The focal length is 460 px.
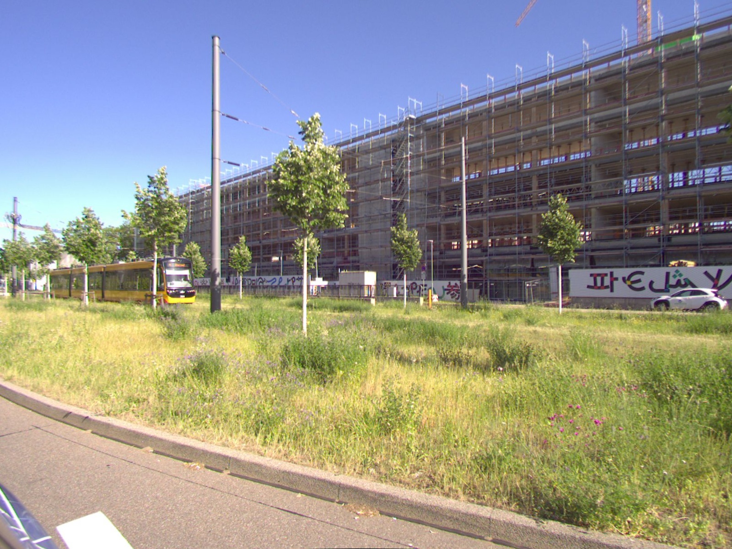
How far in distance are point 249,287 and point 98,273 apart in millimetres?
19107

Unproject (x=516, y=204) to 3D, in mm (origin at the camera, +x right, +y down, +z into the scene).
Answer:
(15099, -6835, 45711)

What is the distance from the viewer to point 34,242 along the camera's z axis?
107 feet

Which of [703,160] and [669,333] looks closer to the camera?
[669,333]

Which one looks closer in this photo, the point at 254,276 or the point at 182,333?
the point at 182,333

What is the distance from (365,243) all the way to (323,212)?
48763 mm

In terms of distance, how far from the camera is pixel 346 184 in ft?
38.8

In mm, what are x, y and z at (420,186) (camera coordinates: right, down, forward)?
(6406, -10078, 53872)

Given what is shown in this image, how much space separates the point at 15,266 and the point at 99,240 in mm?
19974

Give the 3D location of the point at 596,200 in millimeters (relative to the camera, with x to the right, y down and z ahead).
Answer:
(20258, -6285, 39946)

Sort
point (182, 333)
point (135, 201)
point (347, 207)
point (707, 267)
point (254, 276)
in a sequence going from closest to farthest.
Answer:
point (182, 333) → point (347, 207) → point (135, 201) → point (707, 267) → point (254, 276)

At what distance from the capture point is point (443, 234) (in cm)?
5095

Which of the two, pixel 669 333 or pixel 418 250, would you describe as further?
pixel 418 250

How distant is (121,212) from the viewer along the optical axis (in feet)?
57.7

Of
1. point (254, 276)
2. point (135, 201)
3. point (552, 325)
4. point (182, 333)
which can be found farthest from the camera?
point (254, 276)

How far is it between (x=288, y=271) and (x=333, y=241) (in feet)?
28.6

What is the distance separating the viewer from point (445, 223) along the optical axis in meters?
49.2

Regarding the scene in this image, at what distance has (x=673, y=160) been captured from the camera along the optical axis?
127 feet

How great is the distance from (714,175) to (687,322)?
3254 centimetres

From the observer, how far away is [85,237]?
85.0ft

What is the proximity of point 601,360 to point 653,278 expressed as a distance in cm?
2689

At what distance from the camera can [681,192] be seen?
35.7 meters

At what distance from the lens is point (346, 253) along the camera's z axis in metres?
62.9
